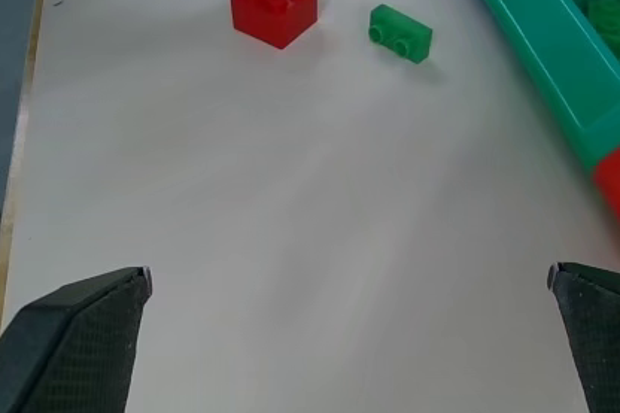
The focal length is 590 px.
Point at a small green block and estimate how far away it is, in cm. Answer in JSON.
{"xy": [395, 29], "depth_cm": 28.3}
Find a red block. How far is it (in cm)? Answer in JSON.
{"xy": [276, 5], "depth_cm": 27.8}
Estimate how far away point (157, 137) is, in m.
0.254
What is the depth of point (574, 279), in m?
0.095
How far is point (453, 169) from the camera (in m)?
0.245
